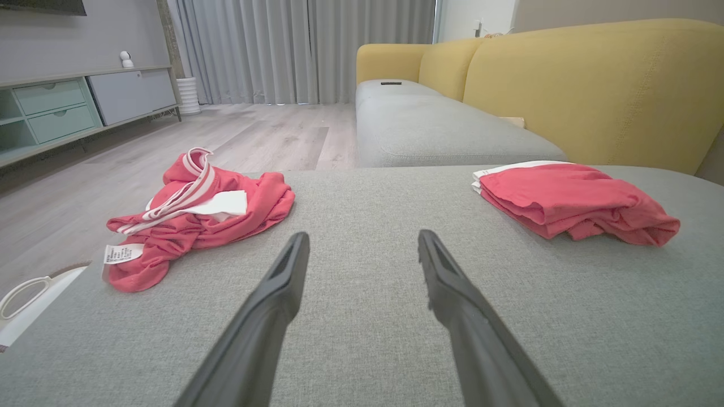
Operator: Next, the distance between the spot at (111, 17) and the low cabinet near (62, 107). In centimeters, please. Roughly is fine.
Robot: about 136 centimeters
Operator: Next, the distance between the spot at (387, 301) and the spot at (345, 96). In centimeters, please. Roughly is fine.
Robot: about 392 centimeters
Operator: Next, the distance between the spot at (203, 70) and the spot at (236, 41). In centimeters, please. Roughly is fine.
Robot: about 59 centimeters
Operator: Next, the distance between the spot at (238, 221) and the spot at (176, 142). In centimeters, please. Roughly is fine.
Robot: about 227 centimeters
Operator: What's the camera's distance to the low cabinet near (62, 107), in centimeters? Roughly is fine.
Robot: about 153 centimeters
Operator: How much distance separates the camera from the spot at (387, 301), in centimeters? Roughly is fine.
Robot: about 24 centimeters
